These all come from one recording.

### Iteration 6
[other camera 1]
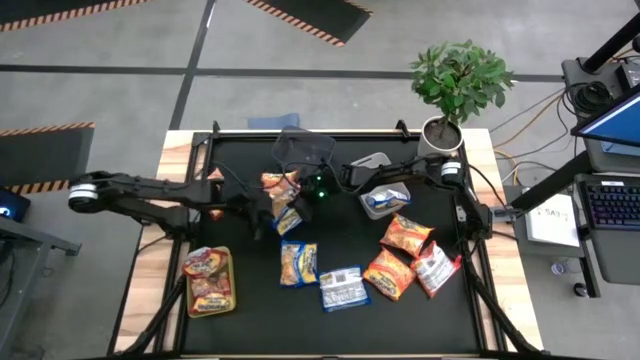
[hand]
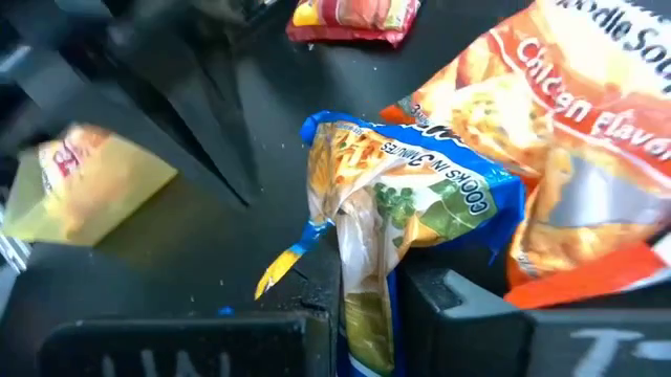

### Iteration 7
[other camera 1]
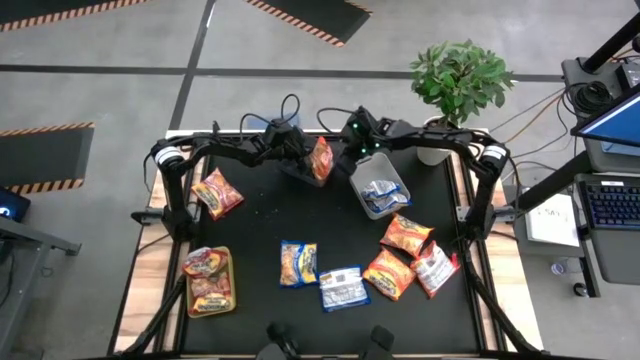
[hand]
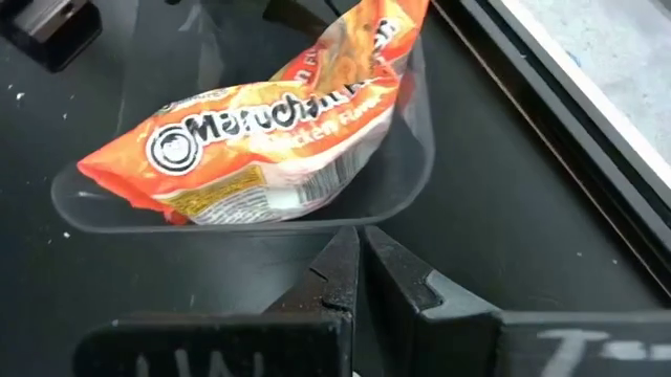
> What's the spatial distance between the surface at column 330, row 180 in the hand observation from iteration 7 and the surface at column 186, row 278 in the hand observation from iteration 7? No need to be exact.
The Euclidean distance from the surface at column 330, row 180 in the hand observation from iteration 7 to the surface at column 186, row 278 in the hand observation from iteration 7 measures 12 centimetres.
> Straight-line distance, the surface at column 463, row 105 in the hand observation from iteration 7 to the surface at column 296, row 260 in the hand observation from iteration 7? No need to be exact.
The distance of the surface at column 463, row 105 in the hand observation from iteration 7 from the surface at column 296, row 260 in the hand observation from iteration 7 is about 13 centimetres.
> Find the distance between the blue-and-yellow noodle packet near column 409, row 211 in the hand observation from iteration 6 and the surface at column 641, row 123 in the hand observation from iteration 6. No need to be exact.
As the crow flies, the blue-and-yellow noodle packet near column 409, row 211 in the hand observation from iteration 6 to the surface at column 641, row 123 in the hand observation from iteration 6 is 9 centimetres.
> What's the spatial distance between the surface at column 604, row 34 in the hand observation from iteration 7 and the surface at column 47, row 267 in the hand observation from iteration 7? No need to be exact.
The surface at column 47, row 267 in the hand observation from iteration 7 lies at a distance from the surface at column 604, row 34 in the hand observation from iteration 7 of about 144 centimetres.
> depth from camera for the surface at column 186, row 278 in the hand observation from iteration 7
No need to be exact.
The distance from the camera to the surface at column 186, row 278 in the hand observation from iteration 7 is 19 centimetres.
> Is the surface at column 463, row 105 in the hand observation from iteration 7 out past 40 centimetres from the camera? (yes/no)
No
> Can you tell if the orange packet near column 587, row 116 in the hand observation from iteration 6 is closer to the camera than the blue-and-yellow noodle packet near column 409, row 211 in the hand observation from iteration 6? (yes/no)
No
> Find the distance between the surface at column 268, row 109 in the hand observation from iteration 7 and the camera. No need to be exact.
Relative to the camera, the surface at column 268, row 109 in the hand observation from iteration 7 sits at a depth of 11 centimetres.
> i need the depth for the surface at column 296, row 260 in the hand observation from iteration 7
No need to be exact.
The surface at column 296, row 260 in the hand observation from iteration 7 lies at roughly 19 centimetres from the camera.
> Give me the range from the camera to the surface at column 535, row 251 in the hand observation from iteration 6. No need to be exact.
The range from the camera to the surface at column 535, row 251 in the hand observation from iteration 6 is 13 centimetres.
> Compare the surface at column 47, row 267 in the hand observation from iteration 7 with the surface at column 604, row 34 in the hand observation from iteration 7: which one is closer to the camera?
Of the surface at column 47, row 267 in the hand observation from iteration 7 and the surface at column 604, row 34 in the hand observation from iteration 7, nearest the camera position is the surface at column 47, row 267 in the hand observation from iteration 7.
